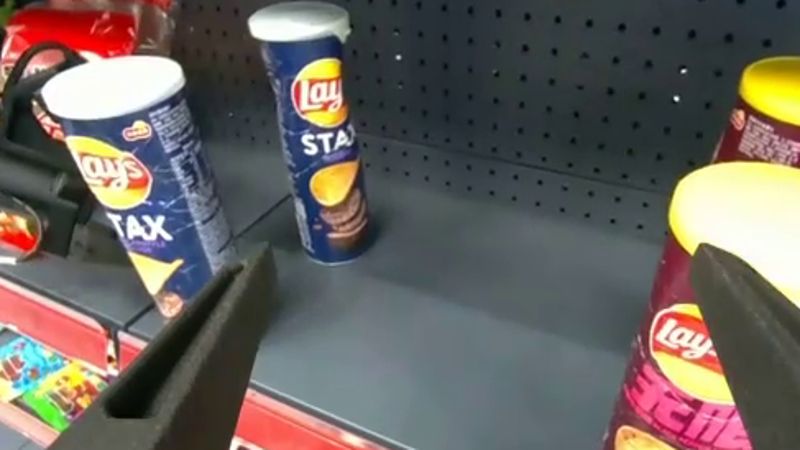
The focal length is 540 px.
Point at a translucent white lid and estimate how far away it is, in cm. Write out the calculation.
Pixel: (293, 20)
Opposite edges: (248, 22), (349, 22)
Size in pixels = 349 − 248 = 101 px
True size ≈ 6.9 cm
Depth = focal length × true size / size in pixels = 540 × 6.9 / 101 = 36.9 cm
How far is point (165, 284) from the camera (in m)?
0.333
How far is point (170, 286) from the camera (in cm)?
33.5
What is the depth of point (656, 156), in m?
0.451
